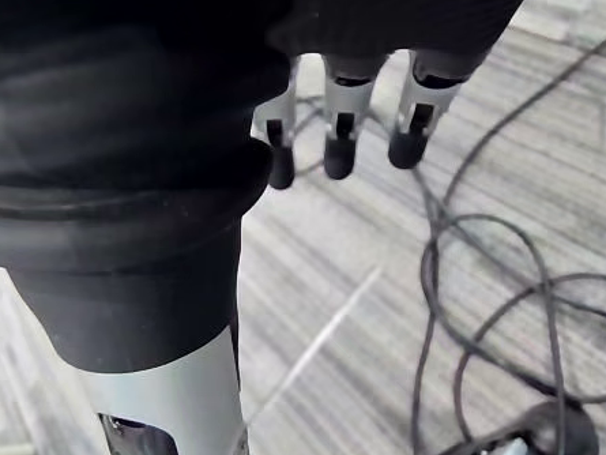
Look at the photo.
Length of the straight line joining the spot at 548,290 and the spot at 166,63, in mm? 451mm
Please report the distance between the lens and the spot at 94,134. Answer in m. 0.043m
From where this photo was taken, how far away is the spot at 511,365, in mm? 402mm
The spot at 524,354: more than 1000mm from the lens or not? no
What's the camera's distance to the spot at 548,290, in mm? 405mm
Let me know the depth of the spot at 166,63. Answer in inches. 1.7in
